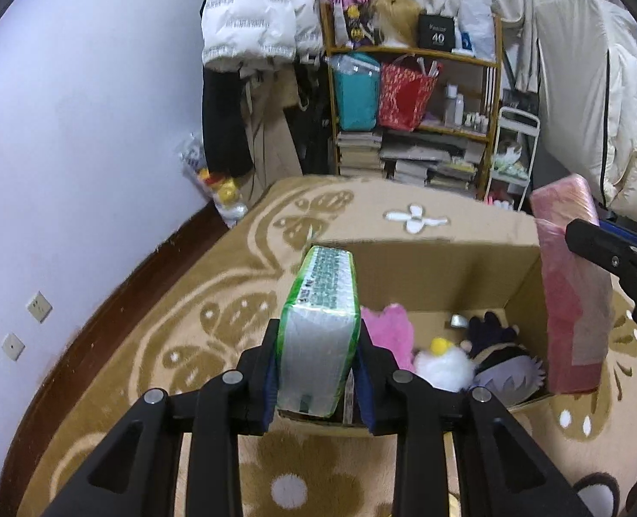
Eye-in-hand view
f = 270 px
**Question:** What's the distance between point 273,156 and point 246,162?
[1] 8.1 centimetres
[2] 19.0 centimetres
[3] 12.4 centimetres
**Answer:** 3

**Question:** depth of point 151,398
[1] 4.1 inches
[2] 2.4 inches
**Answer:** 2

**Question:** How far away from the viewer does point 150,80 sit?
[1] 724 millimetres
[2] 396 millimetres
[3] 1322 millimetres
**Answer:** 1

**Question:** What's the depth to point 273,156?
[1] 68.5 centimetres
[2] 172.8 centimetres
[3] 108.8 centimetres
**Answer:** 3

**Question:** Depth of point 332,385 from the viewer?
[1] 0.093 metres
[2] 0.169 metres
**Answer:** 1

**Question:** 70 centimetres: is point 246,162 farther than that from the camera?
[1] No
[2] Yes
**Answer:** 2

